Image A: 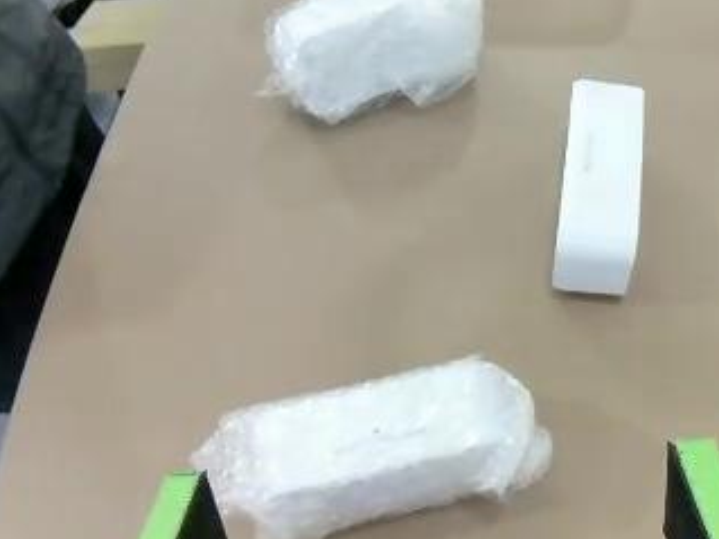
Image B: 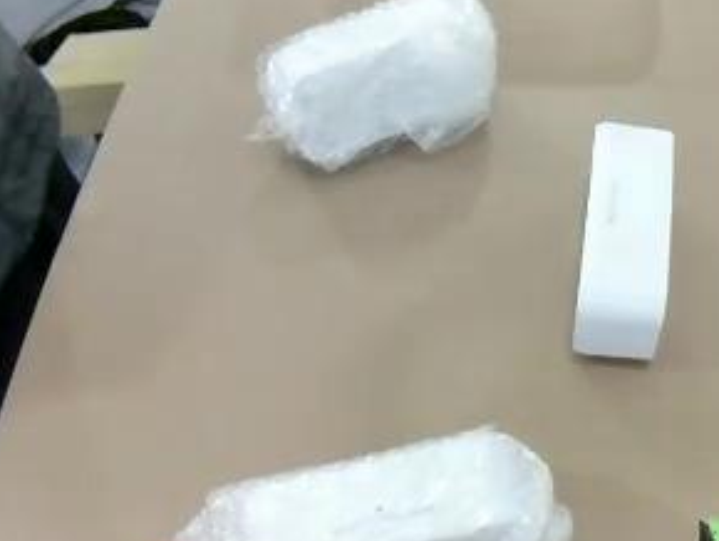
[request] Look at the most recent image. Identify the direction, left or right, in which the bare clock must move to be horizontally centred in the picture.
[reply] left
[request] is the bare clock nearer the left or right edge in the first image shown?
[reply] right
